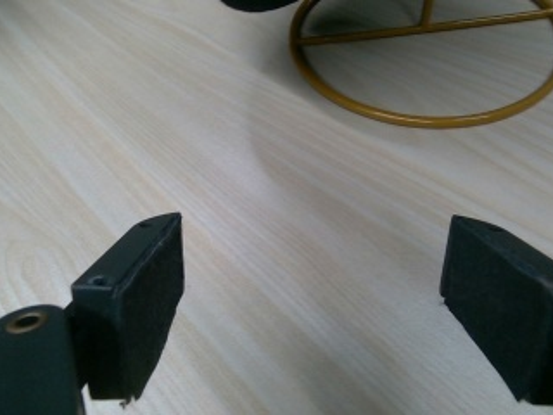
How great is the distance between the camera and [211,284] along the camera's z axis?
0.155 m

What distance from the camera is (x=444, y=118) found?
18.6cm

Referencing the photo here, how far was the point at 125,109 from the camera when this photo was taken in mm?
217

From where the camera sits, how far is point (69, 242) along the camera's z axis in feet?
0.562

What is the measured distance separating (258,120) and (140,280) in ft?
0.476

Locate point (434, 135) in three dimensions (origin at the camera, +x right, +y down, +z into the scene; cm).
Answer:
(7.8, -3.5, 18.5)

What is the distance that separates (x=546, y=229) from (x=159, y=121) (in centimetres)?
19.3

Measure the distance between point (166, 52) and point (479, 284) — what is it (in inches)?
9.02

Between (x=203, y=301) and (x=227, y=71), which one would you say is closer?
(x=203, y=301)

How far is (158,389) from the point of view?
0.134 m

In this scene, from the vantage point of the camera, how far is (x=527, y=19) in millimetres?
224

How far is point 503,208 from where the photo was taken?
0.527ft

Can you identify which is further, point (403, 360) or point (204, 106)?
point (204, 106)

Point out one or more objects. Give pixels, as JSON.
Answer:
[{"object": "golden ring", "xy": [429, 66]}]

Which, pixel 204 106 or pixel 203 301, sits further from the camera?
pixel 204 106

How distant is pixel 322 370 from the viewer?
13.3 centimetres

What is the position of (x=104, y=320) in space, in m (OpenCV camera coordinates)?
(-0.030, 0.019, 0.064)

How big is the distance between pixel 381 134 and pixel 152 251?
0.470 ft
